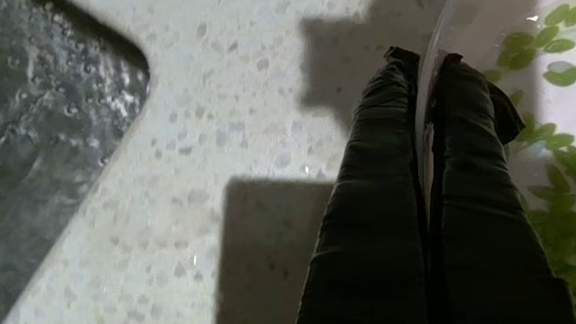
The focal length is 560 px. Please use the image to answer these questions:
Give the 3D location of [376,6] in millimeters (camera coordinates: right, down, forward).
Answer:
(25, -44, 155)

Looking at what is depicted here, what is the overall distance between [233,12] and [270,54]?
0.054ft

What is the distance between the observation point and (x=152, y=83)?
0.164 metres

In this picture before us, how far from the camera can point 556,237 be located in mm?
145

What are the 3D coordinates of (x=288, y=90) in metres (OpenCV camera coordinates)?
(0.000, -0.020, 0.158)

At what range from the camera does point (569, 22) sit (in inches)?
5.71

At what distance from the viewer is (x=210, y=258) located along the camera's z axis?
0.524ft

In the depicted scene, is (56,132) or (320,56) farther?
(56,132)

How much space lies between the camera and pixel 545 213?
0.146 m

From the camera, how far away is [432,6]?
15.2cm

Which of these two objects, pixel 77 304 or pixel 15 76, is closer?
pixel 77 304

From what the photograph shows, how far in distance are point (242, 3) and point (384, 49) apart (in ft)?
0.140

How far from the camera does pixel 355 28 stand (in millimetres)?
155

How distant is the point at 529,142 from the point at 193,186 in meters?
0.094

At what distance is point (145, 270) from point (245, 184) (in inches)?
1.41

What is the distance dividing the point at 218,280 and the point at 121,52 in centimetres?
7.2

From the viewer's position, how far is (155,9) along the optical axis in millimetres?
164

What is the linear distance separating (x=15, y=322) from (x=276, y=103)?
0.311 feet

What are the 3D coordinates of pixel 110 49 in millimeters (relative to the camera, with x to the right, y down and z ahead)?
(-52, -33, 172)

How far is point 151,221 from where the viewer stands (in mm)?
163
